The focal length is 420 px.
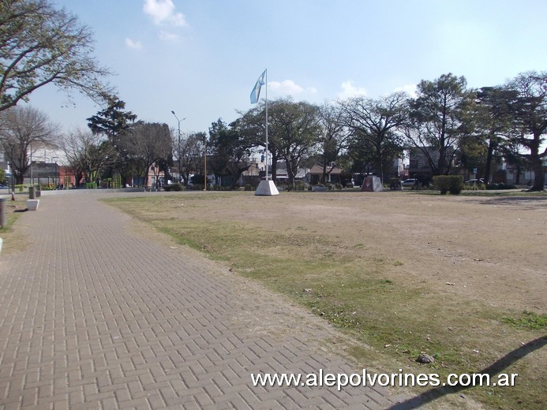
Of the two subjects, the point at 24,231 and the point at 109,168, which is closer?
the point at 24,231

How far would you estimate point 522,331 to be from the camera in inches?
187

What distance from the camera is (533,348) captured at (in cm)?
429

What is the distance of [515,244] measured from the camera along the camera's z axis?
1083cm

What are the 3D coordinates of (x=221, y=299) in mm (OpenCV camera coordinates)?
(-797, 1442, 6430)

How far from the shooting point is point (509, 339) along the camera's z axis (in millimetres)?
4555

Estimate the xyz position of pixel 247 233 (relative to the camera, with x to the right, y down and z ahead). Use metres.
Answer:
(-0.85, 0.94, 13.75)

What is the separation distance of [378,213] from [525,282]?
46.2ft

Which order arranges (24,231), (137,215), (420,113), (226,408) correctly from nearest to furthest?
1. (226,408)
2. (24,231)
3. (137,215)
4. (420,113)

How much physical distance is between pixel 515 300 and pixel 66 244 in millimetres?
11202

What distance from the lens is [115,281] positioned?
25.0 ft

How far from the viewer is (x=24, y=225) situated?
16969 mm

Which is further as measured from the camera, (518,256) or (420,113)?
(420,113)

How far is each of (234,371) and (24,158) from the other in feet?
199

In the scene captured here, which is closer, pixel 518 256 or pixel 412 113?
pixel 518 256

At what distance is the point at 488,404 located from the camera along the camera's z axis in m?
3.33

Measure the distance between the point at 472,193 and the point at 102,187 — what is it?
52.6 metres

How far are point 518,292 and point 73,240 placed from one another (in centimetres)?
1161

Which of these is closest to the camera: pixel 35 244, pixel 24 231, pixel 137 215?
pixel 35 244

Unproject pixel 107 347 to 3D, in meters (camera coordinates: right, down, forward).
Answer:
(-1.82, 1.57, 4.62)

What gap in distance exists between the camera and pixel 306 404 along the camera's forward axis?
340 cm

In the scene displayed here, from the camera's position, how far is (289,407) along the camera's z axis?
3.37m

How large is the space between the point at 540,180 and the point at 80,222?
167 ft
